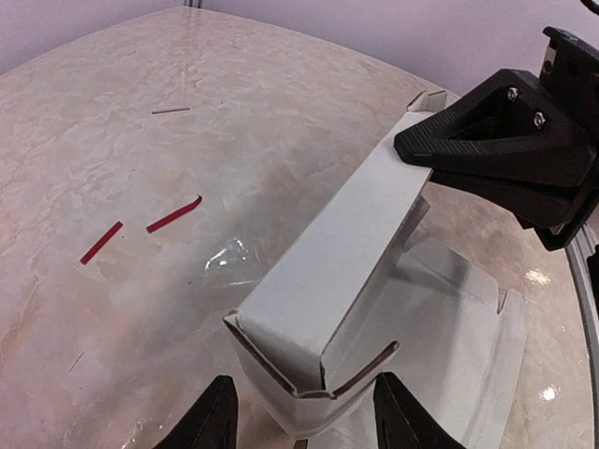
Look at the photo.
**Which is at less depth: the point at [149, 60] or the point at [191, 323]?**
point at [191, 323]

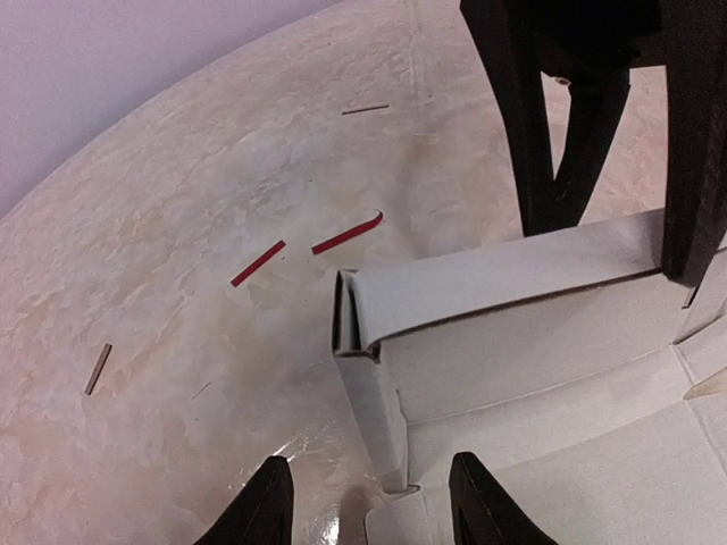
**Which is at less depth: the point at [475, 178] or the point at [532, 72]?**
point at [532, 72]

